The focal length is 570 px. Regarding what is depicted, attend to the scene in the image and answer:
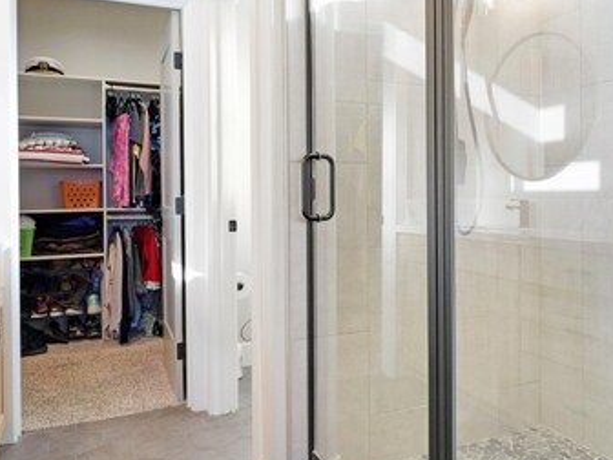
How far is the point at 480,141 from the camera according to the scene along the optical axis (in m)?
1.39

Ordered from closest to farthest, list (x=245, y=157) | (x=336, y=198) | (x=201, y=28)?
(x=336, y=198) < (x=201, y=28) < (x=245, y=157)

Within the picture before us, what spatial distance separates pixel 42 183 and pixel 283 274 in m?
3.06

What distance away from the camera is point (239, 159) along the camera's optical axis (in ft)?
10.2

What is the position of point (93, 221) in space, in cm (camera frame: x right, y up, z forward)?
(-157, 7, 428)

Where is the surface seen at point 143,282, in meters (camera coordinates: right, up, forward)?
(-1.20, -0.37, 4.25)

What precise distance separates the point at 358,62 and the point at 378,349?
880 millimetres

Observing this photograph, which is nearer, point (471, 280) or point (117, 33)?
point (471, 280)

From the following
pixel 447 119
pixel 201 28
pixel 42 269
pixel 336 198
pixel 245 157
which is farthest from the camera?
pixel 42 269

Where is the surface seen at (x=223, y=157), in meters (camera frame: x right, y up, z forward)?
(-0.39, 0.34, 2.66)

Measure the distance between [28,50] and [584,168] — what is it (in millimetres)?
4072

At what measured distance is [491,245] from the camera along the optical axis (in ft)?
4.70

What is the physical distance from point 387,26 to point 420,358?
3.06 feet

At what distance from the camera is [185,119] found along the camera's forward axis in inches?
107

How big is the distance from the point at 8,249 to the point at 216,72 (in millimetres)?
1190

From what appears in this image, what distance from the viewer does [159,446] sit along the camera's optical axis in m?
2.46

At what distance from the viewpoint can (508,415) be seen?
4.89ft

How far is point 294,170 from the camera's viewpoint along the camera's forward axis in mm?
1915

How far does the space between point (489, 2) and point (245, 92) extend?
2016 millimetres

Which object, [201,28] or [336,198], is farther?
[201,28]

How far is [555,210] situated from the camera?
1.44 m

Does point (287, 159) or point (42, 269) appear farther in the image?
point (42, 269)

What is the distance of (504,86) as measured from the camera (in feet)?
4.64
